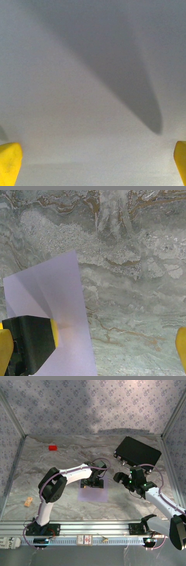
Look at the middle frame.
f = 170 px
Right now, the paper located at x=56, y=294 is 157 mm from the gripper tips.
